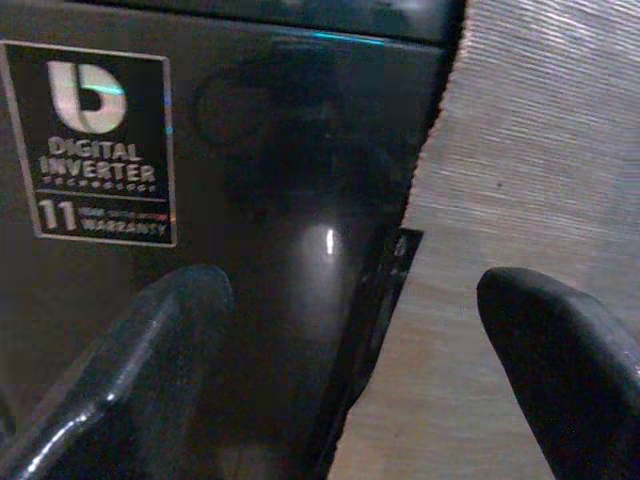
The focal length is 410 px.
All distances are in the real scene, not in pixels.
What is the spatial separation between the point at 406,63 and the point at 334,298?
0.304 feet

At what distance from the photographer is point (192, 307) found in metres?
0.08

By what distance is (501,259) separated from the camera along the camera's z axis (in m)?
0.17

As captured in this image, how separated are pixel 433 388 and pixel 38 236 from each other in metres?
0.19

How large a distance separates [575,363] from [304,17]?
0.12m

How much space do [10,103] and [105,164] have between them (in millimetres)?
32

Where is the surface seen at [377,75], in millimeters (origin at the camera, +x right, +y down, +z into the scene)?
(17, -55, 134)

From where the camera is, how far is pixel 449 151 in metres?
0.15

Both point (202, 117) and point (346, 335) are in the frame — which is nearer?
point (202, 117)

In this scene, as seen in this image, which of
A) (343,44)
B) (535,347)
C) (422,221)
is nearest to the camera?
(535,347)

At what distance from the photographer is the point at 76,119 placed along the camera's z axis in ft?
0.43

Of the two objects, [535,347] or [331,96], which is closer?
[535,347]

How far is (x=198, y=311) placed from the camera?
8.0 cm

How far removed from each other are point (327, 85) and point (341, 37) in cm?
1.5

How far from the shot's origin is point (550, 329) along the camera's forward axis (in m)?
0.07

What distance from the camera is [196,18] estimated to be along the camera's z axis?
124 millimetres

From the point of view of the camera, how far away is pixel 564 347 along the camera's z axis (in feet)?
0.23

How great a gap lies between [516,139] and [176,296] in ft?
0.43

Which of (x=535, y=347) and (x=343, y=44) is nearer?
(x=535, y=347)

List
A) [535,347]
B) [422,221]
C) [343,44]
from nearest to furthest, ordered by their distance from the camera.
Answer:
[535,347]
[343,44]
[422,221]

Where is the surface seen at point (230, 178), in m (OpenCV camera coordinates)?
(-0.034, -0.022, 0.145)

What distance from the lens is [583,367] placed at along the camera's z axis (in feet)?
0.21

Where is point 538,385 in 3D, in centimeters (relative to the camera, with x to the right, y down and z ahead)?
(4.0, 2.7, 7.6)
